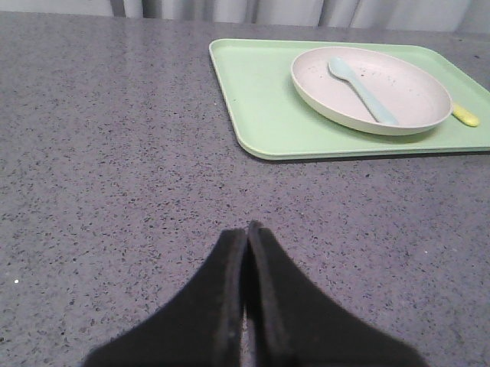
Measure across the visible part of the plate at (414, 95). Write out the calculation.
True size ≈ 19.2 cm
Opposite edges: (292, 76), (452, 108)
Size in the image = √((452 − 292)² + (108 − 76)²) = 163 px
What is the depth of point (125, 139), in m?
0.371
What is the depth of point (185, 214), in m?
0.308
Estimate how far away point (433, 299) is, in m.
0.277
